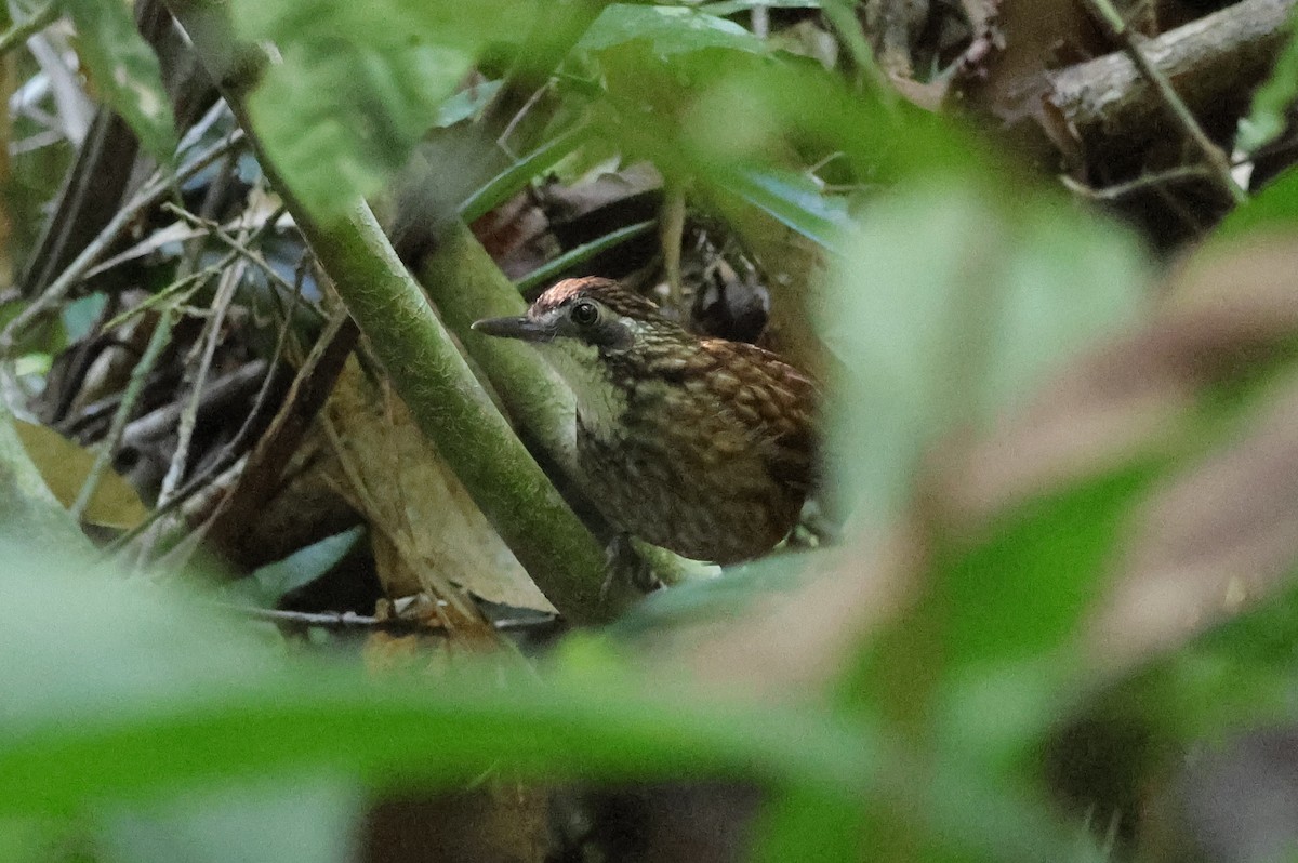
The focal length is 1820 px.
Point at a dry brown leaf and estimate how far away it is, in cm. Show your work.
Position in the image: (416, 504)
Edges: (333, 392), (546, 610)
Size in pixels = sqrt((546 - 333)^2 + (610 - 392)^2) = 305 px
Physical size: about 9.0 cm
Depth = focal length * physical size / size in pixels = 1820 * 9.0 / 305 = 53.7 cm
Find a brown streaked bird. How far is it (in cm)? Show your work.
Position in the image: (676, 421)
Edges: (537, 299), (791, 527)
Size in pixels = sqrt((791 - 537)^2 + (527 - 299)^2) = 341 px
Physical size: about 10.3 cm
Depth = focal length * physical size / size in pixels = 1820 * 10.3 / 341 = 55.0 cm
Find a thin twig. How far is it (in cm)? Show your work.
Position in the image: (372, 622)
Edges: (222, 606), (552, 624)
Size in pixels = sqrt((552 - 222)^2 + (624 - 606)^2) = 330 px
Physical size: about 8.9 cm
Depth = focal length * physical size / size in pixels = 1820 * 8.9 / 330 = 49.1 cm
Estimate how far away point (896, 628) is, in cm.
23.8
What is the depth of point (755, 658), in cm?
24.2
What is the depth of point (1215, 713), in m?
0.281
